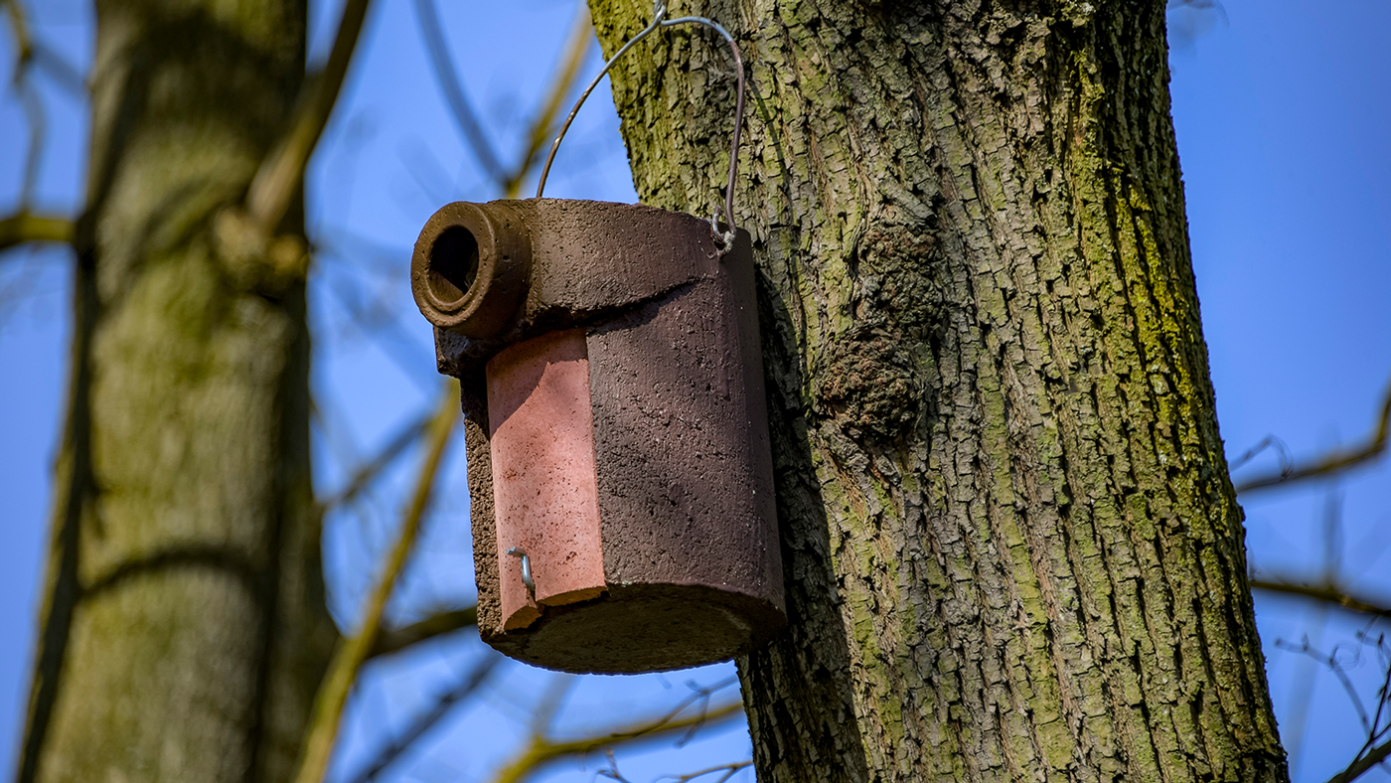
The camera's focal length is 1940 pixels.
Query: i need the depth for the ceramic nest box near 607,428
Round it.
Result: The depth is 102cm.
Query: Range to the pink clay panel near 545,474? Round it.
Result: Somewhere near 104cm.
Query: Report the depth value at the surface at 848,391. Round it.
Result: The surface at 848,391 sits about 102cm away.
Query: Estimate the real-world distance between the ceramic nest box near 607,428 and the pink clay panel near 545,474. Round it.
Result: approx 5cm
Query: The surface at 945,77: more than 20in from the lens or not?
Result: yep
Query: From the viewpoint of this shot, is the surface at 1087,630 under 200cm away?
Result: yep
